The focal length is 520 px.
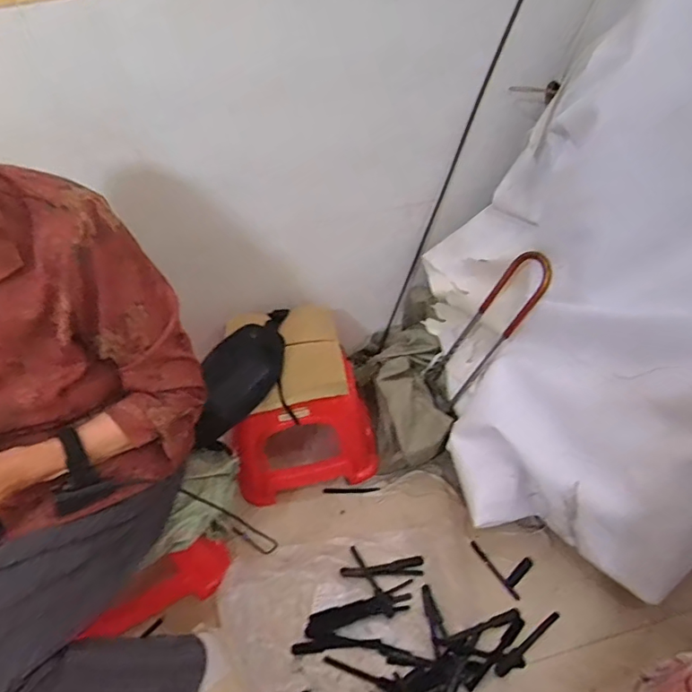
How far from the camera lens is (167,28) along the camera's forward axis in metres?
0.869

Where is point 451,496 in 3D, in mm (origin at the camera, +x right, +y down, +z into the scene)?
(226, 323, 1113)

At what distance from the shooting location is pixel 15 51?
82.3 cm

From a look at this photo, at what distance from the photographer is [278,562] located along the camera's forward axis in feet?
3.312

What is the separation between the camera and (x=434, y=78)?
101.2cm

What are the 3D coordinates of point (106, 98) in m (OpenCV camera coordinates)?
(-0.423, -0.437, 0.912)

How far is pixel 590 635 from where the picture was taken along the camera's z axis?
0.894 meters

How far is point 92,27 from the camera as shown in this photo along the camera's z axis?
0.833m

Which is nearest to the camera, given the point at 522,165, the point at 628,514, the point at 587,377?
the point at 628,514

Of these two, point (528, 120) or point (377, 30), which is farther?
point (528, 120)

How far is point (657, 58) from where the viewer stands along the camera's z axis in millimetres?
549

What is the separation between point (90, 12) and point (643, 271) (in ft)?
3.775

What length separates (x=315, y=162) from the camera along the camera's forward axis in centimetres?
112.0

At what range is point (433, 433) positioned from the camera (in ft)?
3.653

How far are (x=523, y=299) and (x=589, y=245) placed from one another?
0.196m

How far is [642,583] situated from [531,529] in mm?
214

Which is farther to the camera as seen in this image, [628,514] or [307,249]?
[307,249]

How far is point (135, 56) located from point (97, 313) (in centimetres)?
52.8

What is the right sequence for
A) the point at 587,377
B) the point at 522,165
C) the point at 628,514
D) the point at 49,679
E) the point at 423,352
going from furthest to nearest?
1. the point at 423,352
2. the point at 522,165
3. the point at 587,377
4. the point at 628,514
5. the point at 49,679

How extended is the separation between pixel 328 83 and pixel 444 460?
2.722 feet

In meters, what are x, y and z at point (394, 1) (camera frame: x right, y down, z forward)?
(0.084, -0.591, 0.887)

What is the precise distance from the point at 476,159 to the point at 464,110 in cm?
10.8

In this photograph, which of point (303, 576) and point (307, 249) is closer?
point (303, 576)
